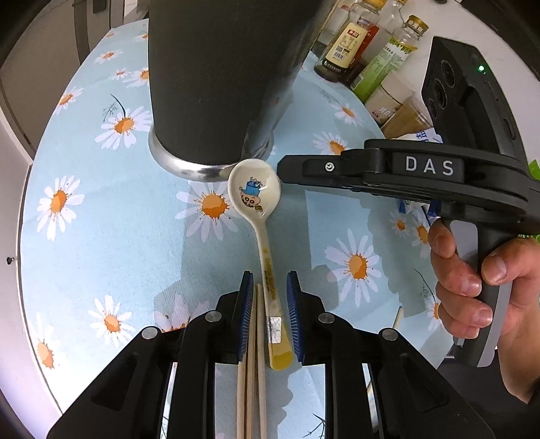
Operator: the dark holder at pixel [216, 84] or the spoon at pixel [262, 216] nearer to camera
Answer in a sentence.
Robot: I'd say the dark holder.
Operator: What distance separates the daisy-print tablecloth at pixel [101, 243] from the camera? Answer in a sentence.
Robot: It's 4.6 inches away.
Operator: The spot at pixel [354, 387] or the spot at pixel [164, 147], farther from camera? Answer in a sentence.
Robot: That would be the spot at pixel [164, 147].
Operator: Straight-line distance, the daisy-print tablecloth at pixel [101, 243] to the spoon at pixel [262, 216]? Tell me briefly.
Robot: Looks like 5.0 inches.
